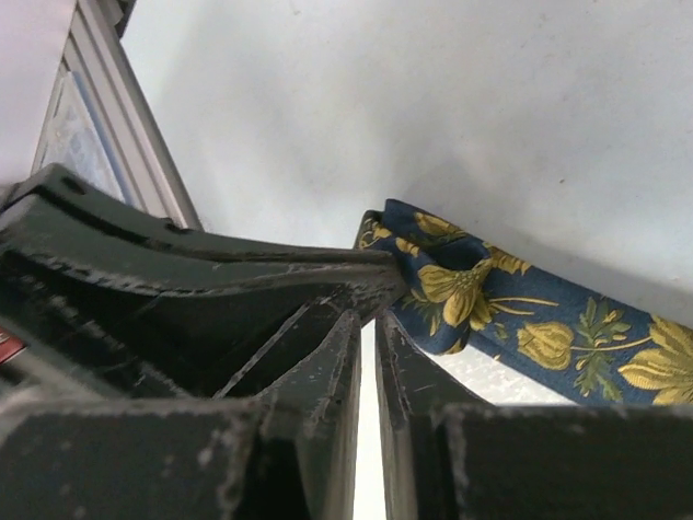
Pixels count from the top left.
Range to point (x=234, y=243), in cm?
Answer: Somewhere near 16.3 cm.
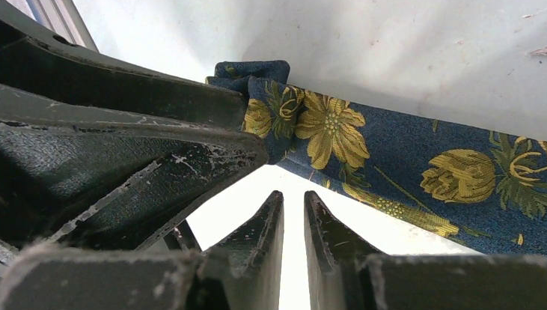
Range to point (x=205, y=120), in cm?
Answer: Somewhere near 15.1 cm.
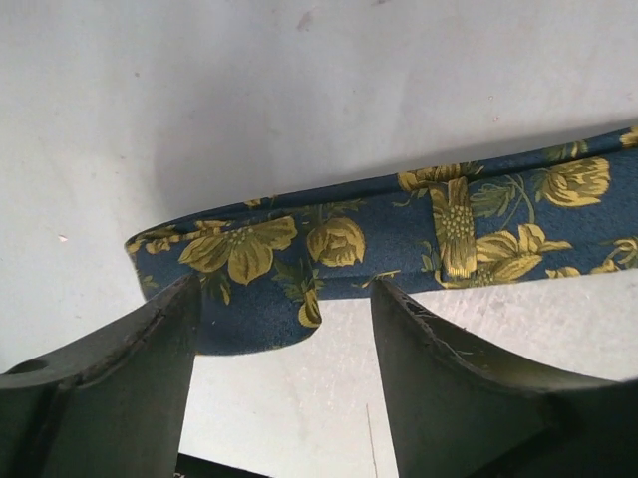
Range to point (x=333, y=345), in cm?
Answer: Somewhere near 21.8 cm.
